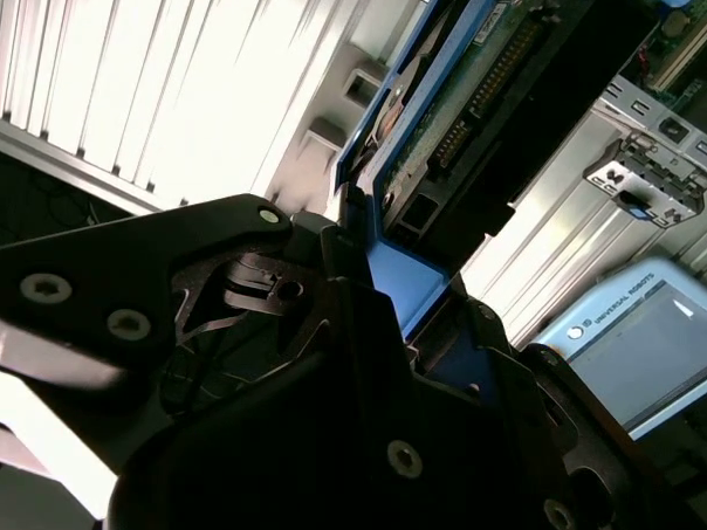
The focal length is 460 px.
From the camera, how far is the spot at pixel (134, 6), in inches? About 16.6 inches from the camera.
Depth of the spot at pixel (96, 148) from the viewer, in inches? Maybe 19.4 inches.
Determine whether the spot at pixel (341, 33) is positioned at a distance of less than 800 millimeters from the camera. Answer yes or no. Yes.
